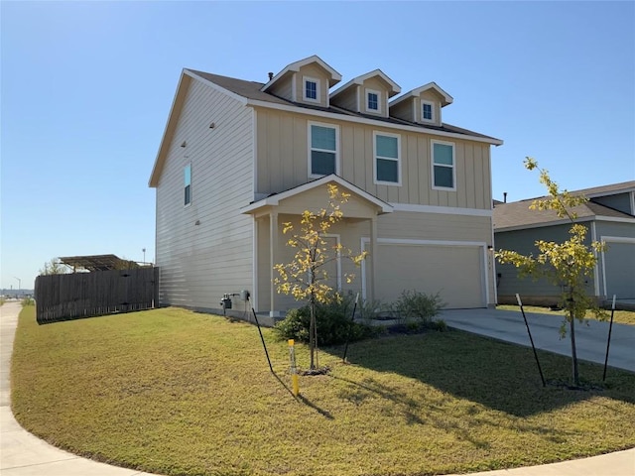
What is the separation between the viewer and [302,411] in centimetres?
684

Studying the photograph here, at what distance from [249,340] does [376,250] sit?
17.0 feet

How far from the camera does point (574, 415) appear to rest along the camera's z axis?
6.80 m

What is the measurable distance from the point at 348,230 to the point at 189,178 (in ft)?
24.4

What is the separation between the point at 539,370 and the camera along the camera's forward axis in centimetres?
835

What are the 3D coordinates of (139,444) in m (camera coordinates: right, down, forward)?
(-1.99, 2.31, 5.94)

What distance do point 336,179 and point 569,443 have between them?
352 inches

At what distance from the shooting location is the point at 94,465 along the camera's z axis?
550 cm

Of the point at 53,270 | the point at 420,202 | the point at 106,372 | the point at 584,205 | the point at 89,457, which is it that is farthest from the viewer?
the point at 53,270

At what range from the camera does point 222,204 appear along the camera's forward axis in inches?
648

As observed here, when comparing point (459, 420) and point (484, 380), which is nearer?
point (459, 420)

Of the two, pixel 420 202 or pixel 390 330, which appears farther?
pixel 420 202

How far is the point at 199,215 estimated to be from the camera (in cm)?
1850

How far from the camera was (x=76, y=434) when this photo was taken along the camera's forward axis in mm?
6383

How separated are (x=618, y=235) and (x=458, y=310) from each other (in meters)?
8.55

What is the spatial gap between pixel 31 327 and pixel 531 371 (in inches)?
657

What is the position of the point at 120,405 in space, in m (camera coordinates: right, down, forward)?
(-2.74, 2.32, 7.40)

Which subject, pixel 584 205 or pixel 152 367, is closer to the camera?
pixel 152 367

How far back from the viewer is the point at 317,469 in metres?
5.18

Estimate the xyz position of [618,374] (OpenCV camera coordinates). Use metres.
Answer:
(4.91, 2.23, 8.69)

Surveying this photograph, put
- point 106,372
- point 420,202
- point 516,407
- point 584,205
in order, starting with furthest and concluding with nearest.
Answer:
point 584,205
point 420,202
point 106,372
point 516,407

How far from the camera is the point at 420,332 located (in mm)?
11602

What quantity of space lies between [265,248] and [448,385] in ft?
24.1
